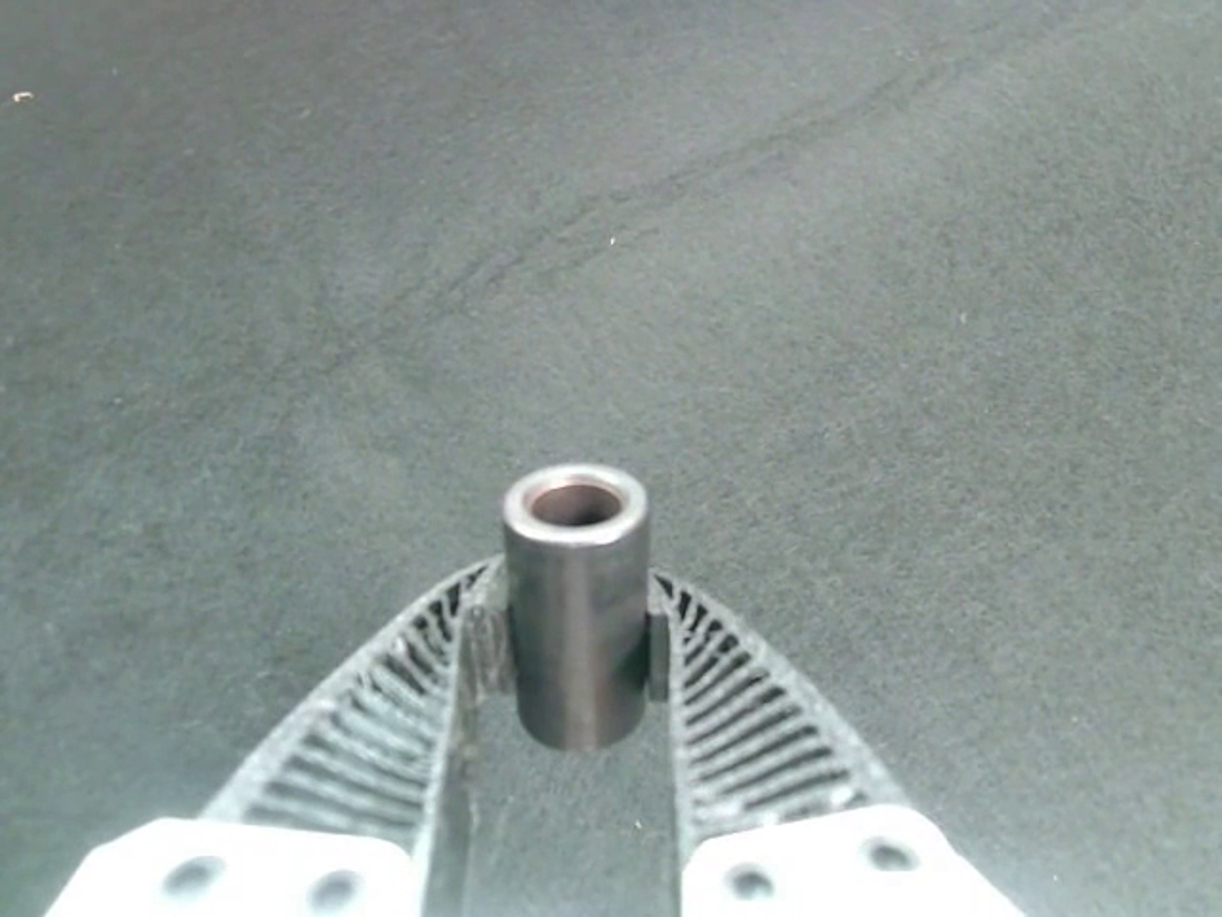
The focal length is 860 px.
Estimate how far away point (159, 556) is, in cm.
19.5
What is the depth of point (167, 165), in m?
0.259
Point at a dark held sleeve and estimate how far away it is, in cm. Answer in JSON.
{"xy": [577, 612], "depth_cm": 10.9}
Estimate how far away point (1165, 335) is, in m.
0.234
